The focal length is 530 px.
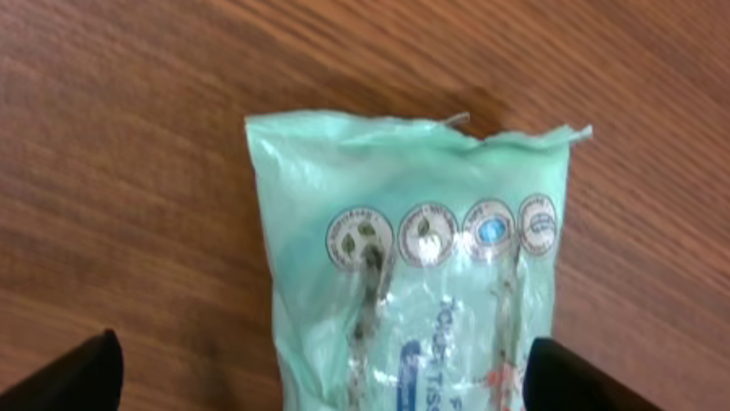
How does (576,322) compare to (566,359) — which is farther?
(576,322)

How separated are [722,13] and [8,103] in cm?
20.4

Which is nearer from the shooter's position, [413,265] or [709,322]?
[413,265]

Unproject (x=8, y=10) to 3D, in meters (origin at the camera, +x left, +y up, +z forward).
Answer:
(0.075, 0.041, 0.102)

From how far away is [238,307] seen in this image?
13.4 centimetres

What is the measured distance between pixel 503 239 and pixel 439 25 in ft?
0.196

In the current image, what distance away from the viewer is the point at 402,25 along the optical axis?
133 millimetres

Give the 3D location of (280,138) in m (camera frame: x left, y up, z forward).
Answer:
(0.017, 0.014, 0.105)

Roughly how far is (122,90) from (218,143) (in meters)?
0.025

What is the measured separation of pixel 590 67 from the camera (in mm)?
157

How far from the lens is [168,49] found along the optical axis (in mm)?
115

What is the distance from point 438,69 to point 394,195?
2.00 inches

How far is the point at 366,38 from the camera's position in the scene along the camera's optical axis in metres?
0.131

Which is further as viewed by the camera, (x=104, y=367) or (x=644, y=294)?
(x=644, y=294)

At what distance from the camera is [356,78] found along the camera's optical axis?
132 mm

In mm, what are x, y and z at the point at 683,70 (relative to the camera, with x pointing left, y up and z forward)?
(-100, 43, 170)

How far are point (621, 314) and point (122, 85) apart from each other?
0.167 metres

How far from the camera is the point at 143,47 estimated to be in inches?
4.45

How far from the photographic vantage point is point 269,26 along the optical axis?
0.122m

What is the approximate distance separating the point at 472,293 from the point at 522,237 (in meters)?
0.018

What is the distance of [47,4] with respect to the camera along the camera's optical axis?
0.104 m

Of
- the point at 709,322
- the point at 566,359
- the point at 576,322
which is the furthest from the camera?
the point at 709,322

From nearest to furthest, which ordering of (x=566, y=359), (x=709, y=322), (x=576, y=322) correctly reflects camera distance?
(x=566, y=359)
(x=576, y=322)
(x=709, y=322)
